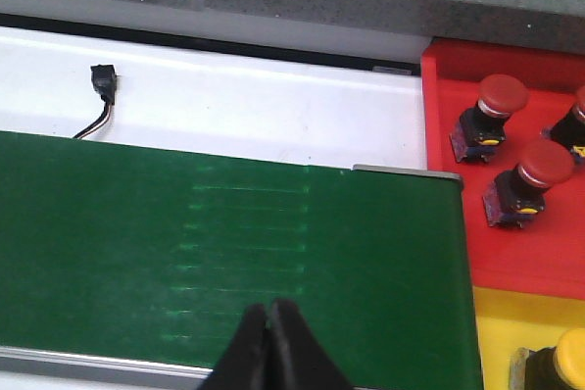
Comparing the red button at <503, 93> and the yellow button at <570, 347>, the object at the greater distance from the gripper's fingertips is the red button.
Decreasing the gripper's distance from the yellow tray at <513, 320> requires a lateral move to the right.
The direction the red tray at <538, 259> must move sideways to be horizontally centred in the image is left.
